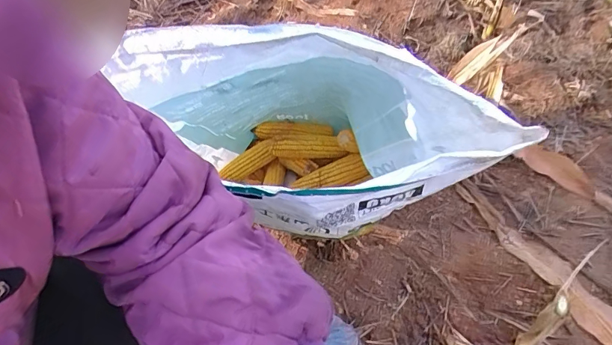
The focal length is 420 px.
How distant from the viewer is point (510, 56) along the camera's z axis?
1409mm

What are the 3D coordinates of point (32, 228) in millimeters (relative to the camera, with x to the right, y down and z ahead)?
(-137, 28, 210)

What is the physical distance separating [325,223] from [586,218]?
2.588 feet

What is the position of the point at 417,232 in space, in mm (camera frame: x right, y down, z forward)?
(242, 130, 929)

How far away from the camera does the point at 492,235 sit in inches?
36.62

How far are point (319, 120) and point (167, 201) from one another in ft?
2.492

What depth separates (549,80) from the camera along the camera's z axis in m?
1.286

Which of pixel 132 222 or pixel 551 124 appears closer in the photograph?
pixel 132 222

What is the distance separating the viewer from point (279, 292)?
0.272m

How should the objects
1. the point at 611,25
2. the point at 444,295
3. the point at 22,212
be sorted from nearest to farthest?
the point at 22,212 < the point at 444,295 < the point at 611,25

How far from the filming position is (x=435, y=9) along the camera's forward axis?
169.3 cm

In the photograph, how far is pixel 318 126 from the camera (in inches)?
40.57

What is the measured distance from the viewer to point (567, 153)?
41.55 inches

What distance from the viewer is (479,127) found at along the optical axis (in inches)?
16.08

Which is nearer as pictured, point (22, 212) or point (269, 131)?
point (22, 212)

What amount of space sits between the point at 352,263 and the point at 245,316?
59.5 centimetres

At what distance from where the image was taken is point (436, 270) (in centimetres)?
85.9

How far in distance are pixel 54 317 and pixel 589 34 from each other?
6.207 feet

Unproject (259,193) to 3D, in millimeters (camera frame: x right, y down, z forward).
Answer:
(-38, 17, 351)

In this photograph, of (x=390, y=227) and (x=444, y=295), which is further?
(x=390, y=227)

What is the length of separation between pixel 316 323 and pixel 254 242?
0.072 meters

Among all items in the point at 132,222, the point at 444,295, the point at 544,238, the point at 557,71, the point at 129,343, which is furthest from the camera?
the point at 557,71

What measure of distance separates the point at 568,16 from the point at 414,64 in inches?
69.86
